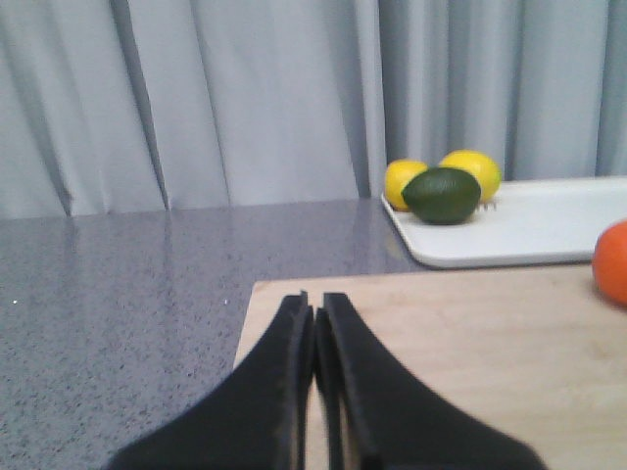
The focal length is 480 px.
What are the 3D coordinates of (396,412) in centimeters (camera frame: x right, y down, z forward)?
(1.1, 2.6, 6.4)

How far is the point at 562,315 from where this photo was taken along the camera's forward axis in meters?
0.319

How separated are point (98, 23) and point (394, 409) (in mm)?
653

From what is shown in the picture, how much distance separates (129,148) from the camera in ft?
2.118

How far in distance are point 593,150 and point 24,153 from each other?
2.520 ft

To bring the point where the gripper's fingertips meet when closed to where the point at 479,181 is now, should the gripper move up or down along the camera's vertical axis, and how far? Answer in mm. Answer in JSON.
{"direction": "up", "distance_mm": 74}

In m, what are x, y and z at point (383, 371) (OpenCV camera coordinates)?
(0.011, 0.025, 0.077)

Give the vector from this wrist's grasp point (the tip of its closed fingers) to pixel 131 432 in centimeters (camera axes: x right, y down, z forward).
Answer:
(-9.4, 7.9, 13.6)

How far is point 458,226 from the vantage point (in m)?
0.540

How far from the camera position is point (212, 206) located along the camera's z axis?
0.676 metres

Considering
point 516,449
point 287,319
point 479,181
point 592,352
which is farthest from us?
point 479,181

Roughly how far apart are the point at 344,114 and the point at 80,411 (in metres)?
0.491

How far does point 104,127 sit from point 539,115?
0.582 meters

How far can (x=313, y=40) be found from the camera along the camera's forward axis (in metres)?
0.617

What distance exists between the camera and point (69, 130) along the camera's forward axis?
0.636 metres

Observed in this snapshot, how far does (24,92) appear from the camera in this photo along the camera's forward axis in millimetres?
622

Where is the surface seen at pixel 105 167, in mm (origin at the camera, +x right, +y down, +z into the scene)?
(-279, -63, 651)

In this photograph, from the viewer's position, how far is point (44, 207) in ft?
2.181

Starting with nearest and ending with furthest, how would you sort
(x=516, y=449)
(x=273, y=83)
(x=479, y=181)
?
(x=516, y=449) → (x=479, y=181) → (x=273, y=83)

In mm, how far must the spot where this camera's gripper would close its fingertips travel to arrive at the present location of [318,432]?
132

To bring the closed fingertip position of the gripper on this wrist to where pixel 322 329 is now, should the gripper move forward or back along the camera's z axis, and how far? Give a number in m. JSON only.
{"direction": "back", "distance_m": 0.018}

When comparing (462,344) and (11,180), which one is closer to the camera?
(462,344)

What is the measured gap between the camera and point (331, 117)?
2.132ft

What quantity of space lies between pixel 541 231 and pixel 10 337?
0.494 meters

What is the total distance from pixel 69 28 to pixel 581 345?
0.629 m

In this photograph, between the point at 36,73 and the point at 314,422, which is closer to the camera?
the point at 314,422

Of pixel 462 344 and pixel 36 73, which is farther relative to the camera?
pixel 36 73
